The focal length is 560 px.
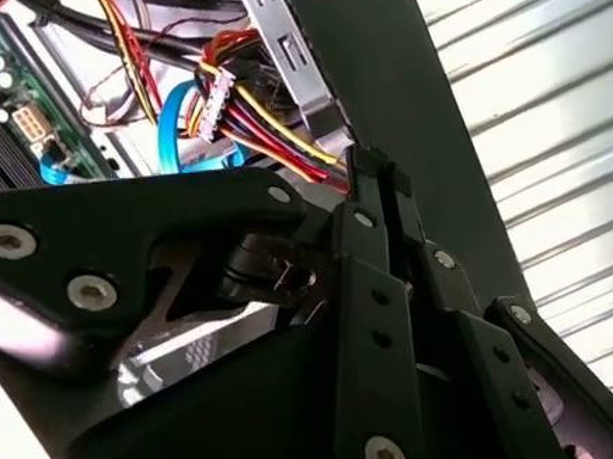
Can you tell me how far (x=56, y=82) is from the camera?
33.6cm

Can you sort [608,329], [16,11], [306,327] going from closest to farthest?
1. [306,327]
2. [16,11]
3. [608,329]

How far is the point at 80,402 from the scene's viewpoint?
0.235ft

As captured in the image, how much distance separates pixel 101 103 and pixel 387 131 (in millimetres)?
218

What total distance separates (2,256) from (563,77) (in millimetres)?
370

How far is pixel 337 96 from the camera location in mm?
182

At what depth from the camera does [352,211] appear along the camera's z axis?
0.396ft

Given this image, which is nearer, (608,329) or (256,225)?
(256,225)

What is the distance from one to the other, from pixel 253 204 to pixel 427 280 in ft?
0.13

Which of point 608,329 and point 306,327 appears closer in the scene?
point 306,327

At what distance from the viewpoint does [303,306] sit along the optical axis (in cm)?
10.7

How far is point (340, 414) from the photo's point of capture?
67 mm

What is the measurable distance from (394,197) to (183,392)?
0.294 feet

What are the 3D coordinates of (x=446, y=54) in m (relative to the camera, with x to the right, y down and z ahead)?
(0.090, -0.112, 0.349)

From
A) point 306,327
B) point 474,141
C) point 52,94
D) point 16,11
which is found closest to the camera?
point 306,327

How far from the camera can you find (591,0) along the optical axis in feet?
1.11

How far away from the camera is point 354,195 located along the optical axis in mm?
134

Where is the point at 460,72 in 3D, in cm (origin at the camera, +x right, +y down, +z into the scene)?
(10.0, -10.2, 35.5)

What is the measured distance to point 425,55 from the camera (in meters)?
0.18

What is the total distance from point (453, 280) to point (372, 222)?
22 mm

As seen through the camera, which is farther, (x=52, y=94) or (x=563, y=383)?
(x=52, y=94)

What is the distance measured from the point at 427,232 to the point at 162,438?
156 mm

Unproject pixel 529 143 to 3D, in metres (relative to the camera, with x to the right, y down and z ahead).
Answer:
(0.156, -0.060, 0.378)
